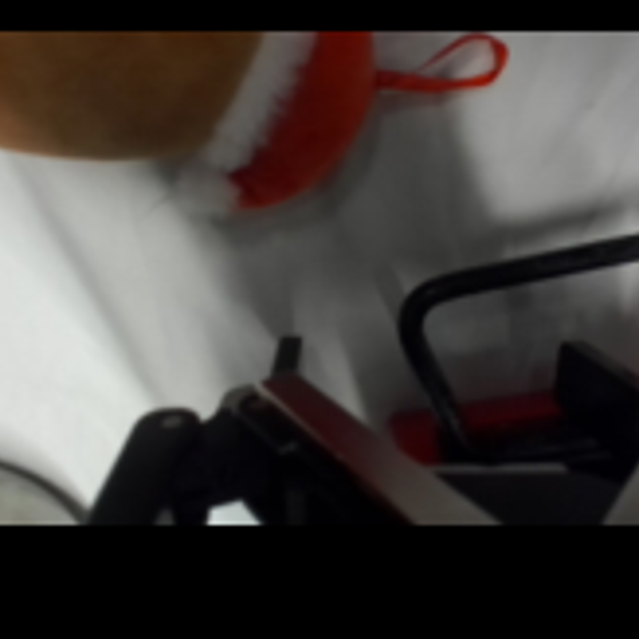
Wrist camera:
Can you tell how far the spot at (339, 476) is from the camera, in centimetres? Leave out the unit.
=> 8.6
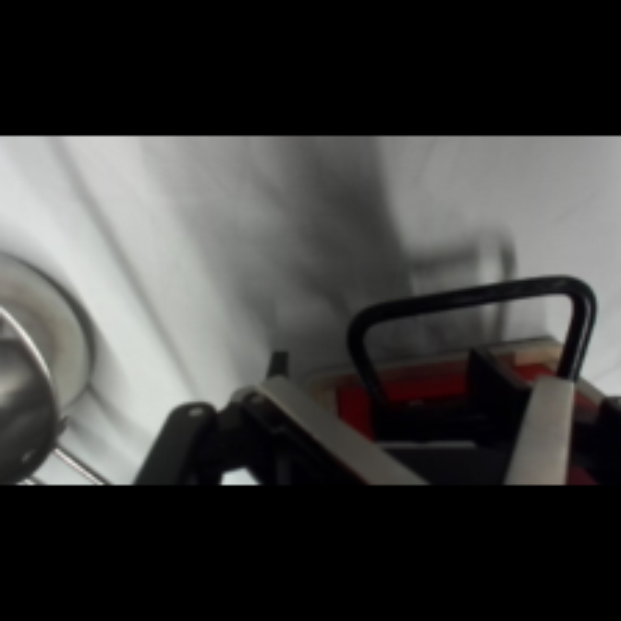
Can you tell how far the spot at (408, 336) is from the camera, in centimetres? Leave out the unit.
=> 20.1
